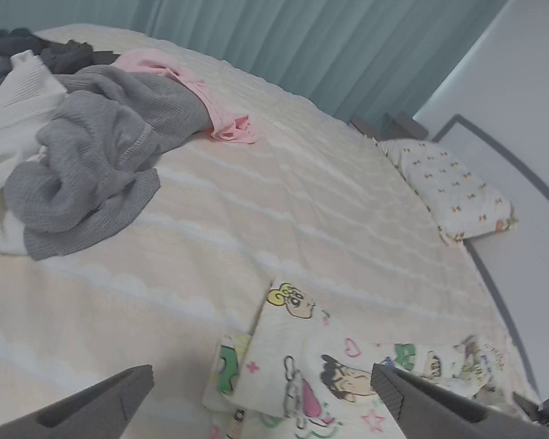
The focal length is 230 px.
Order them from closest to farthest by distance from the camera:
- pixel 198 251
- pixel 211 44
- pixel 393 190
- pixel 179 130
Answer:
pixel 198 251 < pixel 179 130 < pixel 393 190 < pixel 211 44

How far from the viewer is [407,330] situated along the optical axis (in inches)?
10.85

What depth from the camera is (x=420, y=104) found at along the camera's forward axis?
1.42m

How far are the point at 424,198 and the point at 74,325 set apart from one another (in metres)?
1.04

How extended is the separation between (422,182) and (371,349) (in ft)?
2.94

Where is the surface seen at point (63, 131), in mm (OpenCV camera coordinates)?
(-172, -81, 146)

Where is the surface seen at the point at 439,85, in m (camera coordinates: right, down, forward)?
(1.115, -0.939, 1.303)

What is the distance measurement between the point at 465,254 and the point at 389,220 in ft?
1.81

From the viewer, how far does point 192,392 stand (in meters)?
0.12

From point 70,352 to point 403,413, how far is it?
0.609 feet

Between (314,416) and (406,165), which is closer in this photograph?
(314,416)

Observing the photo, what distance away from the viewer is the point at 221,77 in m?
0.71

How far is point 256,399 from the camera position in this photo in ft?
0.35

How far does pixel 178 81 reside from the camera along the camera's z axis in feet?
0.99

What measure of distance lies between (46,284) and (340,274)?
0.30 metres

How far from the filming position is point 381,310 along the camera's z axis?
277 mm

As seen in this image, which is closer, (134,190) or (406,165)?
(134,190)

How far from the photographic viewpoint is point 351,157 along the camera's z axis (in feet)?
2.38

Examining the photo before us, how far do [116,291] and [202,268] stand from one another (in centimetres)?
7.5

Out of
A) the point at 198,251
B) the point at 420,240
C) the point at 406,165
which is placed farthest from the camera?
the point at 406,165

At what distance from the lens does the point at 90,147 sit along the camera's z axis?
154mm

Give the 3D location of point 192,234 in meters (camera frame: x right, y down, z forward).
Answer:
(-0.079, 0.013, 0.216)

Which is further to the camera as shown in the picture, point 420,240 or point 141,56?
point 420,240
